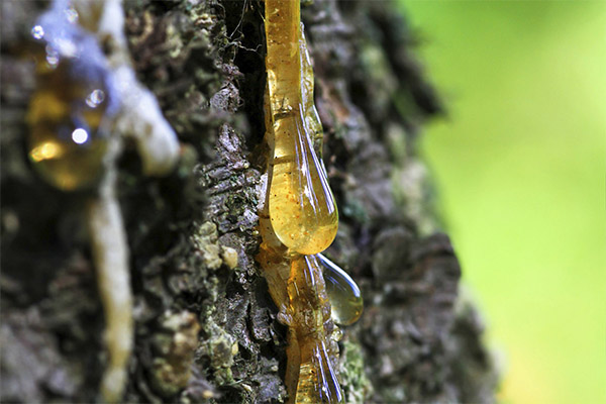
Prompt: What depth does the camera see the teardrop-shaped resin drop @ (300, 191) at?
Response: ~4.8 inches

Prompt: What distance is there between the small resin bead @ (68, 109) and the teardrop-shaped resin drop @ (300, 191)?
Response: ~1.5 inches

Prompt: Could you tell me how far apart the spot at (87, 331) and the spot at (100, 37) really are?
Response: ~1.4 inches

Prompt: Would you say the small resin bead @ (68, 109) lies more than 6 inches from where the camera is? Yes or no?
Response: no

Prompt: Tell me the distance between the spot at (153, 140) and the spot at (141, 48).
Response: ~0.5 inches

